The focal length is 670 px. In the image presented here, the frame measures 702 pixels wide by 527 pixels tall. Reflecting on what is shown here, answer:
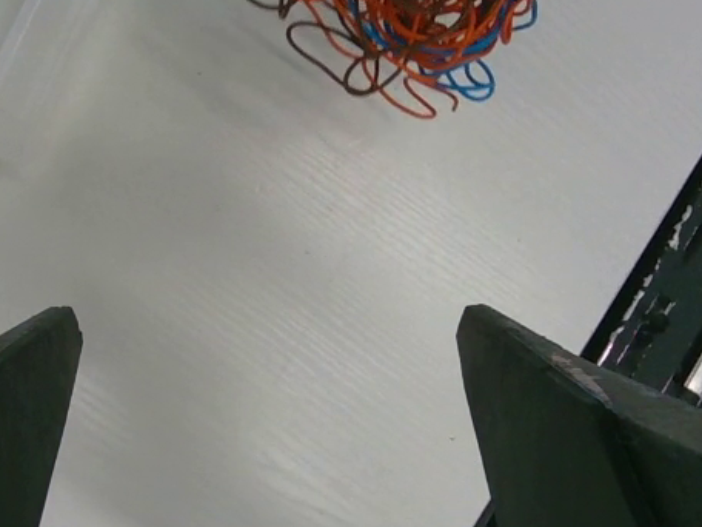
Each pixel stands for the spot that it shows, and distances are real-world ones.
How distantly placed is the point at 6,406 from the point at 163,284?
0.183 m

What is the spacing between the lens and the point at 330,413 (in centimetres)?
30.7

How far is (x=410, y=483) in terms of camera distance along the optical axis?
0.319 m

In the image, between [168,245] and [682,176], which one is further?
[682,176]

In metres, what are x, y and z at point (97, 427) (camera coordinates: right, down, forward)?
(-0.109, 0.070, 0.277)

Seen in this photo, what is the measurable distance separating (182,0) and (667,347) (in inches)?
11.44

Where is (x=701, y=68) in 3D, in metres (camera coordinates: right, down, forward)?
(0.181, -0.102, 0.362)

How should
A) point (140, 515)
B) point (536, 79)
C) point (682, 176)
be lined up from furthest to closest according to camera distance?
point (682, 176)
point (536, 79)
point (140, 515)

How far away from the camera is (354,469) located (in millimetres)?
311

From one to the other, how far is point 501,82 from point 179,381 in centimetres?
20.7

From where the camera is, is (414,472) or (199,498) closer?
(199,498)

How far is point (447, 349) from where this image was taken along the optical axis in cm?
32.3

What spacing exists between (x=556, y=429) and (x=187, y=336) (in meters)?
0.212

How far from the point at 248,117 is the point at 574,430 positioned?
23.0 cm

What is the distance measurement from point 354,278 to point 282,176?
2.25 inches

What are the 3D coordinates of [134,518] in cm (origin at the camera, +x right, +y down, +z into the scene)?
(-9.4, 11.0, 28.2)

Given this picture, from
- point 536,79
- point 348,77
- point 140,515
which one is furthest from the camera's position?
point 536,79

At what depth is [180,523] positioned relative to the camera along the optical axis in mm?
288

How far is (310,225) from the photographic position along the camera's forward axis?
303 mm

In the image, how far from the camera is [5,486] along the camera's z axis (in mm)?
103

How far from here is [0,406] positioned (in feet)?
0.331

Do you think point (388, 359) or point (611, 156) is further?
point (611, 156)

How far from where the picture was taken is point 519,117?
1.089ft
